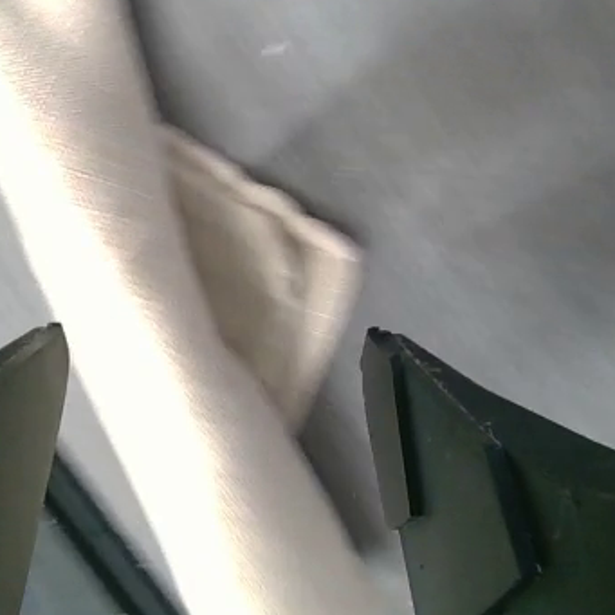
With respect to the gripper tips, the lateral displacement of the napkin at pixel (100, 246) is 3.0cm to the left.
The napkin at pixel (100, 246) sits 18.0cm from the camera.
